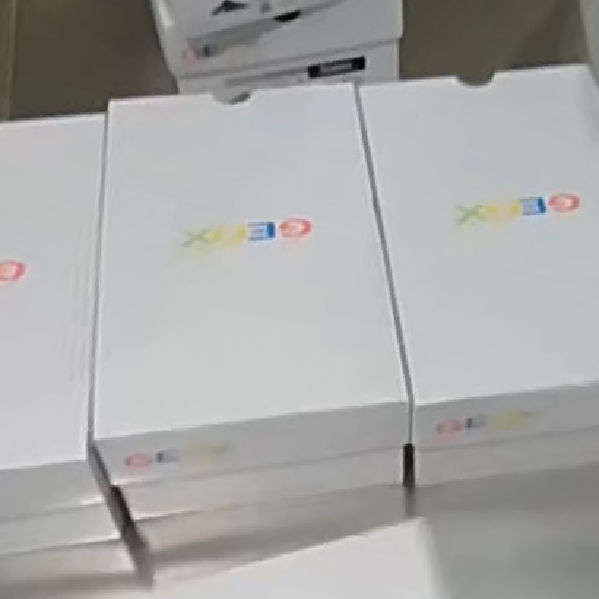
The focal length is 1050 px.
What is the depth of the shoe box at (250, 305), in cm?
73.0
